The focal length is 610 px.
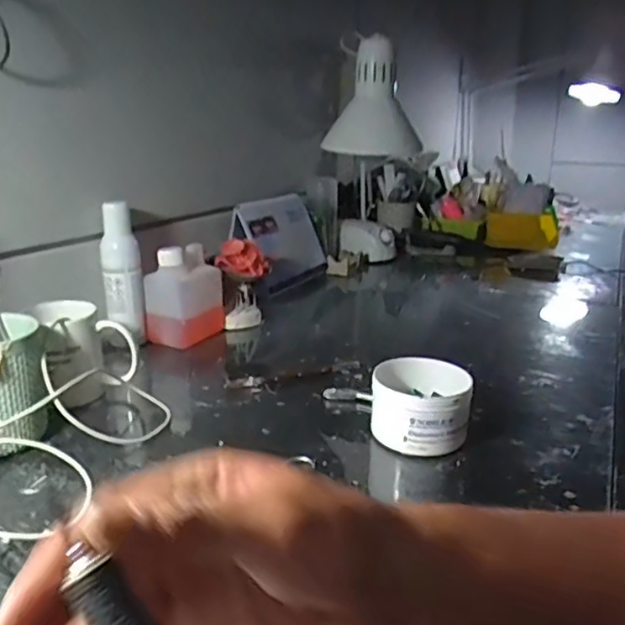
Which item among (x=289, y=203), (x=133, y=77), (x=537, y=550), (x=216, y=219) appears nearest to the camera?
(x=537, y=550)

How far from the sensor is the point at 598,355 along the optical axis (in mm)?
778

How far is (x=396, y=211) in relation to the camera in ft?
4.607

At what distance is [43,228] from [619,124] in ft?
6.520

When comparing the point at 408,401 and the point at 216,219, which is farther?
the point at 216,219

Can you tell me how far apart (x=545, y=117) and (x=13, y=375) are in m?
2.387

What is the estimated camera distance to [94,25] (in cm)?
144.6

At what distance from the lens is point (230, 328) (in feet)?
2.853

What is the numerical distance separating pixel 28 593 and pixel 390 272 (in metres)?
1.202

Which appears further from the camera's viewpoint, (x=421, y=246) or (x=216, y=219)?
(x=421, y=246)

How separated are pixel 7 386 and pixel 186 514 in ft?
1.274

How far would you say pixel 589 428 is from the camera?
604 millimetres

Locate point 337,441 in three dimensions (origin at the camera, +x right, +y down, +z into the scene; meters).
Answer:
(0.023, 0.122, 0.575)

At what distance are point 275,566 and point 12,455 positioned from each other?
420 millimetres

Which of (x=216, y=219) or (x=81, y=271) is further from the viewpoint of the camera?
(x=216, y=219)

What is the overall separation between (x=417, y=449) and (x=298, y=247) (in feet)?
2.083

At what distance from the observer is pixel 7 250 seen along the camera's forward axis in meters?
0.674

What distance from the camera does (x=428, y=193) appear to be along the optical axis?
1521 mm

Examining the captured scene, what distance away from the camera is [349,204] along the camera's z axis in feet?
4.469

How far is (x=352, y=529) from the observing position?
0.227m

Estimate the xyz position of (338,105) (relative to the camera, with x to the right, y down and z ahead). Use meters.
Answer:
(0.059, -0.464, 1.366)

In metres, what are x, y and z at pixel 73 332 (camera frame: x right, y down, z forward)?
(-0.243, 0.020, 0.619)

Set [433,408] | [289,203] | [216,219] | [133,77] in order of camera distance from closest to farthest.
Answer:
[433,408]
[216,219]
[289,203]
[133,77]
